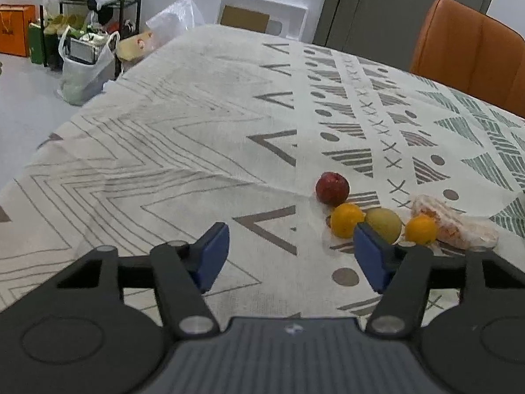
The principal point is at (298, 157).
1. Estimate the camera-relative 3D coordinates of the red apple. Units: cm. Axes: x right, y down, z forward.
(2.8, 2.7, 24.0)
